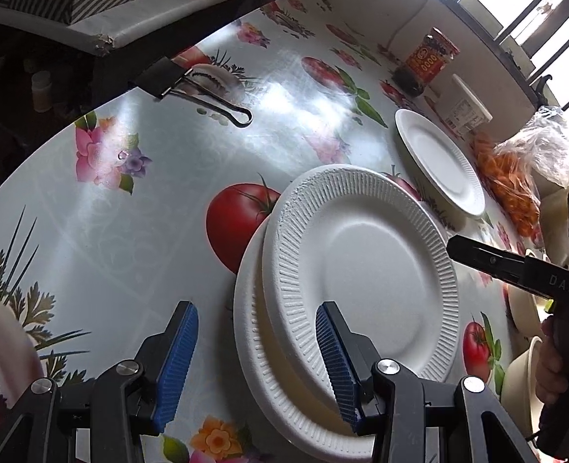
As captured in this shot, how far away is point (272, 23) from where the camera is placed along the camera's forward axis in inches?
13.90

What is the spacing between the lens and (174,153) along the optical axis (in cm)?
17.5

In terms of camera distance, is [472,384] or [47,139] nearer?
[472,384]

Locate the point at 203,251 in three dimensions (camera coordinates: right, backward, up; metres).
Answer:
(-0.043, -0.156, -0.011)

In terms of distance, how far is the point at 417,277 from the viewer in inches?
8.27

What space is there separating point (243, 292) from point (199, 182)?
0.250 ft

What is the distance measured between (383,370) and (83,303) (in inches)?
4.63

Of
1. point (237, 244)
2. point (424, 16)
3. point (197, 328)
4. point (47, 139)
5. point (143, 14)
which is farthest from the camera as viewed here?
point (424, 16)

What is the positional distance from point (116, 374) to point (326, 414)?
10.2 cm

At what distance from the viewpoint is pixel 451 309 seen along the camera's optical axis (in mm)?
198

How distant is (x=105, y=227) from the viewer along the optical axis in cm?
12.8

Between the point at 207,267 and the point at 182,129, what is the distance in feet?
0.326

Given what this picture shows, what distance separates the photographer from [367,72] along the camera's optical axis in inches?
16.91

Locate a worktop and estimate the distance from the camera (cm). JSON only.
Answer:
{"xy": [139, 217], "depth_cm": 14.4}

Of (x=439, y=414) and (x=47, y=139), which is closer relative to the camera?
(x=439, y=414)

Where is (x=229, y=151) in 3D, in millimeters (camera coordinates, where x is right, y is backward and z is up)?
(-37, -198, 55)

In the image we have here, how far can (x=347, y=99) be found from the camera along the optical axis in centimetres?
32.7

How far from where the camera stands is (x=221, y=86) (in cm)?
22.9
